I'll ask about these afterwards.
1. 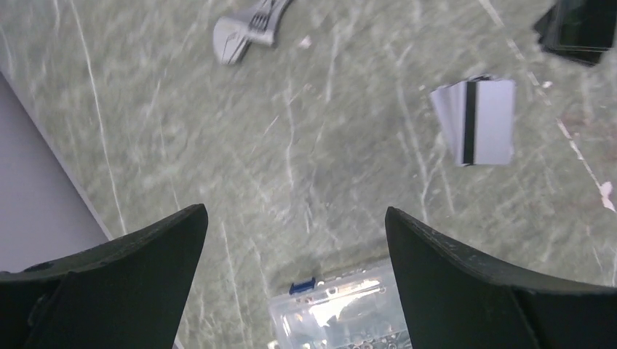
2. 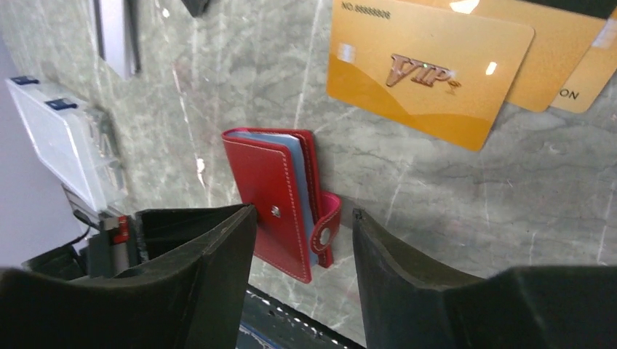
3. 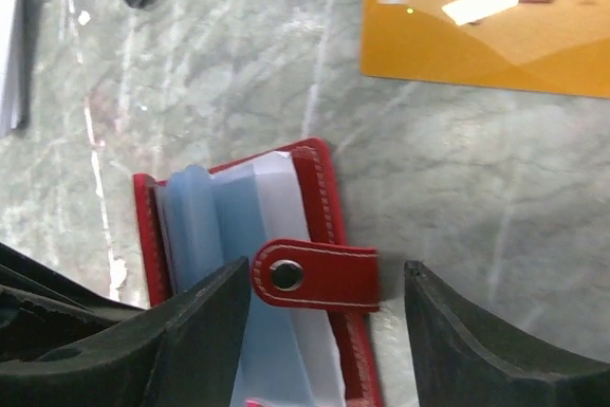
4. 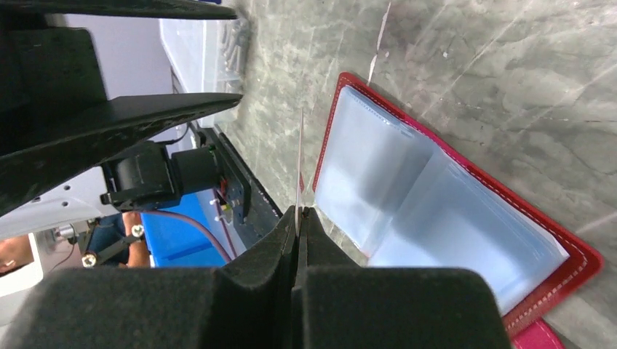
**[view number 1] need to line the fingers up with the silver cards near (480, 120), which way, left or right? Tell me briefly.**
Right.

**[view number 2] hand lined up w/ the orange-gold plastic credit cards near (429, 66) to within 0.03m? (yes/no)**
No.

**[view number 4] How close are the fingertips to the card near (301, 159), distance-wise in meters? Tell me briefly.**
0.133m in a straight line.

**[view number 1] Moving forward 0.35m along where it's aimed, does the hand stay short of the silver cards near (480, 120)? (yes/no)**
No.

